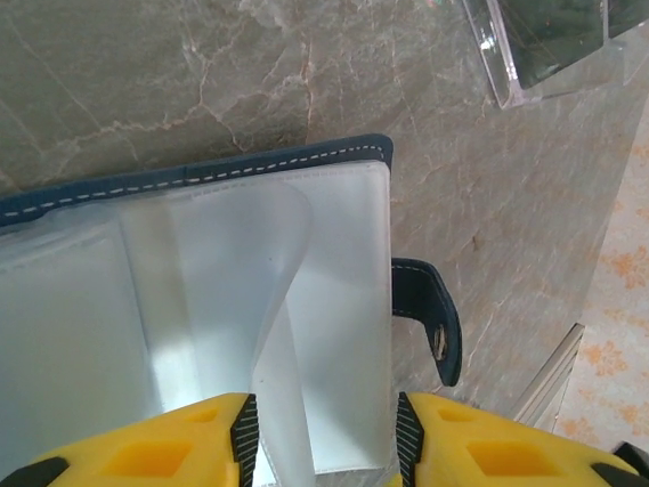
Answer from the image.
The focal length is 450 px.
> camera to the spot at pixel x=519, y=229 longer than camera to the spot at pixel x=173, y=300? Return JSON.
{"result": true}
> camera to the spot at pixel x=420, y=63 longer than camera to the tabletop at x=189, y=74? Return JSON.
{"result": true}
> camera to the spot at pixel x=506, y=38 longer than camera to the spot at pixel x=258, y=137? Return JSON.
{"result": true}
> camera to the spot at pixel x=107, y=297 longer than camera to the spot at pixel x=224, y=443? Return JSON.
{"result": true}
